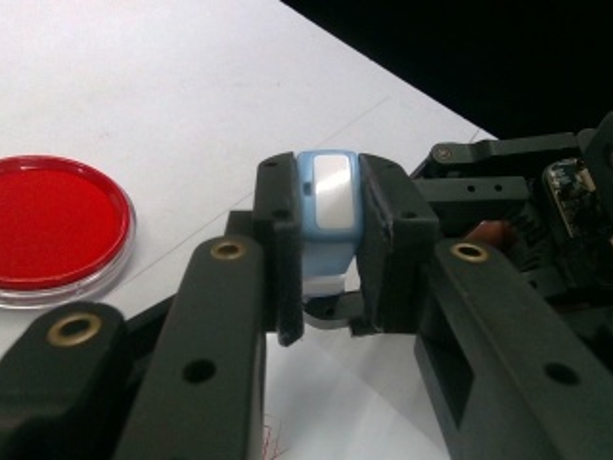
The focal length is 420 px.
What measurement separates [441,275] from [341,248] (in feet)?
0.110

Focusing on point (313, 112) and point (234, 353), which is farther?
point (313, 112)

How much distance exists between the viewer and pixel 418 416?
0.200 meters

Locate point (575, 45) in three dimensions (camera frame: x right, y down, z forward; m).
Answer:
(0.392, -0.270, 0.611)

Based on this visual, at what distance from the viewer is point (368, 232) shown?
0.320ft

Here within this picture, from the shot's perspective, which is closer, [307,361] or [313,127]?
[307,361]

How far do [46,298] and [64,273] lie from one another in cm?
1.2

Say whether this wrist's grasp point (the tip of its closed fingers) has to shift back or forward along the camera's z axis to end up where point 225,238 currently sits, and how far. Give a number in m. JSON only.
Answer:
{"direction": "back", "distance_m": 0.025}

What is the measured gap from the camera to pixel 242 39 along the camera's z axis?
1.283ft

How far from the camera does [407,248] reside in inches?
3.35

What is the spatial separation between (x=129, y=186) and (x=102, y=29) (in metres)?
0.168

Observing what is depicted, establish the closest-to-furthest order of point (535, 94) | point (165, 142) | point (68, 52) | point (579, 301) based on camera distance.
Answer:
point (579, 301) < point (165, 142) < point (68, 52) < point (535, 94)

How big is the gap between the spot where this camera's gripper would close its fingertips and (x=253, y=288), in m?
0.042

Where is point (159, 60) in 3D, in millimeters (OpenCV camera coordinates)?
(-113, -131, 317)

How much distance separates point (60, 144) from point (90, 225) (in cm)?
7.1

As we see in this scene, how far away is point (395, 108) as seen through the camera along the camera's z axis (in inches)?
16.28

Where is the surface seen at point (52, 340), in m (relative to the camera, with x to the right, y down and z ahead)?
(-0.036, 0.016, 0.058)

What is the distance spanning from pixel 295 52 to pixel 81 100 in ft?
0.749

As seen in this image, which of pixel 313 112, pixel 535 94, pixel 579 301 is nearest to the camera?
pixel 579 301

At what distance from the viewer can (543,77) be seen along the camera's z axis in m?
0.653

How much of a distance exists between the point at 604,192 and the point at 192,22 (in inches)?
14.21

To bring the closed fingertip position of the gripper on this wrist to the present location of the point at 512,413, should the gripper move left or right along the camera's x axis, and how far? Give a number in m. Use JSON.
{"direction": "right", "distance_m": 0.024}

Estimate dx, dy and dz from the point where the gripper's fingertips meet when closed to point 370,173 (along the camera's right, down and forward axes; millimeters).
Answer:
(14, -9, -5)

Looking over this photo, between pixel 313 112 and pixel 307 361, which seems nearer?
pixel 307 361

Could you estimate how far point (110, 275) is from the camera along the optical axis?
0.184 m

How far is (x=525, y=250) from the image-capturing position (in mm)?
163

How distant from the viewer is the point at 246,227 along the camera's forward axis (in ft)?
0.306
